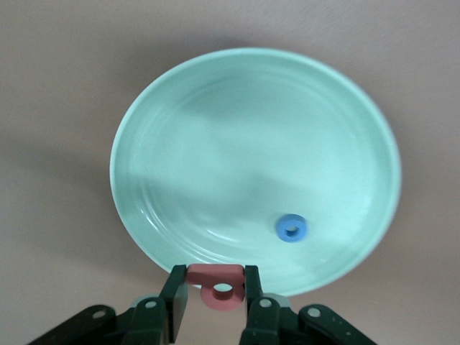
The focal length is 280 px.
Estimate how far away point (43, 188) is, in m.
0.23
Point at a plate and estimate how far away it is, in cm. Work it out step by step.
Position in the image: (246, 136)
Endpoints: (115, 136), (398, 198)
Span in pixels = √((398 - 115)² + (198 - 136)²) = 290 px
True span ≈ 19.1 cm
Depth = focal length · true span / span in pixels = 280 · 19.1 / 290 = 18.4 cm
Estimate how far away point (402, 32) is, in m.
0.16
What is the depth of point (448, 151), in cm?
19.4
